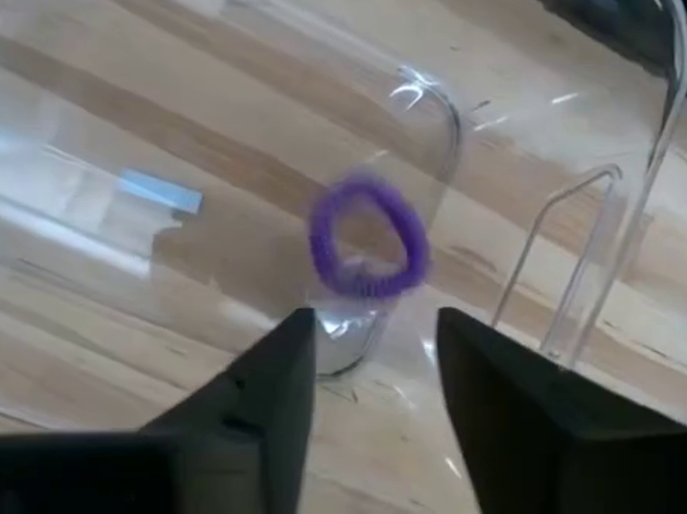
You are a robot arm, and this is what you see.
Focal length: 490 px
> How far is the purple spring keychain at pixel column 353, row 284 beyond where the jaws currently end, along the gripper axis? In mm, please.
109
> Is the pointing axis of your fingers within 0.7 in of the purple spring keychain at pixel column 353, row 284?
No.
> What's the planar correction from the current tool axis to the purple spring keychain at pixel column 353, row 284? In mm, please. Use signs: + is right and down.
-3, 41
